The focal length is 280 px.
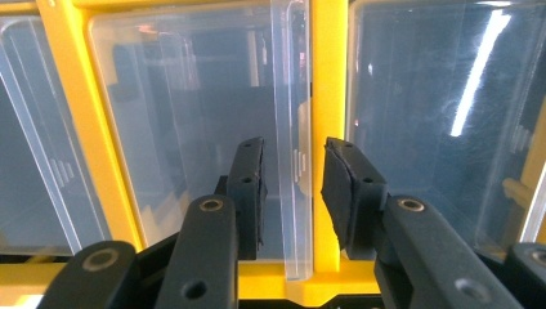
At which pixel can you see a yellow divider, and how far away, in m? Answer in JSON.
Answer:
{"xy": [329, 77], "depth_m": 0.102}

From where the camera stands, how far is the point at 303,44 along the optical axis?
0.298 ft

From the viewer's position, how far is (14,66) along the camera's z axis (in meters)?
0.102

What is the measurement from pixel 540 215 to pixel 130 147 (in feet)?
0.551

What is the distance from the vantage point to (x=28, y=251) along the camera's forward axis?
14.3cm

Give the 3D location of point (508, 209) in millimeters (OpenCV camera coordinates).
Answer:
(108, 25, 127)

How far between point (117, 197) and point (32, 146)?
37 mm

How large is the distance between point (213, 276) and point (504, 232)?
13.4 centimetres

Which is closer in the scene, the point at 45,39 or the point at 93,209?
the point at 45,39

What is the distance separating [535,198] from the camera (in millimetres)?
116

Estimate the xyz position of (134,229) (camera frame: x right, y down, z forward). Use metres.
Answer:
(-0.059, 0.033, 0.120)

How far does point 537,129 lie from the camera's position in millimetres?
113

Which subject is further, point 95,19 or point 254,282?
point 254,282

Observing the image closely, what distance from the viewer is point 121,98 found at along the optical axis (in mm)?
100

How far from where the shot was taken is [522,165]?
0.120 m

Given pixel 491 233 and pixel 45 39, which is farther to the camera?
pixel 491 233

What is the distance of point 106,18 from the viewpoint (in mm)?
92

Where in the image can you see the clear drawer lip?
[292,97]
